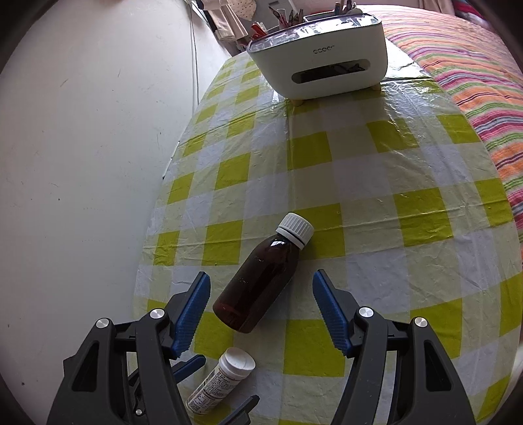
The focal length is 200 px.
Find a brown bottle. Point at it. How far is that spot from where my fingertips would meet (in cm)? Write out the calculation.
Where the fingertips would meet: at (263, 277), depth ≈ 12.9 cm
Brown bottle: at (259, 281), depth ≈ 16.0 cm
Forward = object depth − fingertip depth = 16.0 − 12.9 = 3.1 cm
Right of the fingertips ≈ -0.3 cm
Down from the fingertips ≈ 1.2 cm
Total distance = √(forward² + right² + down²) = √(3.1² + (-0.3)² + 1.2²) = 3.3 cm
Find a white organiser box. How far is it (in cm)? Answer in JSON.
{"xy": [322, 61], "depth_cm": 19.6}
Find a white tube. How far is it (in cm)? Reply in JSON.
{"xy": [220, 382], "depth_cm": 14.3}
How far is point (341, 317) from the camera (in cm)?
7.5
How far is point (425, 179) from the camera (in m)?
0.152
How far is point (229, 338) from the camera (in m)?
0.184
